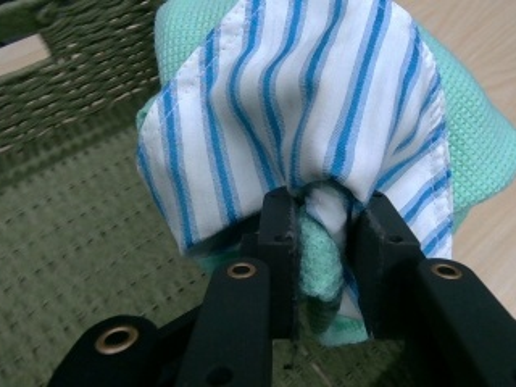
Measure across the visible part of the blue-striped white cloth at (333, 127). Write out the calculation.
Physical span ≈ 9.1 cm
Edge pixels: (143, 125), (446, 129)
Apparent span = √((446 − 143)² + (129 − 125)²) = 303 px
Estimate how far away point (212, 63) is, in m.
0.108
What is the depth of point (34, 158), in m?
0.302
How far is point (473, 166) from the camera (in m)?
0.119
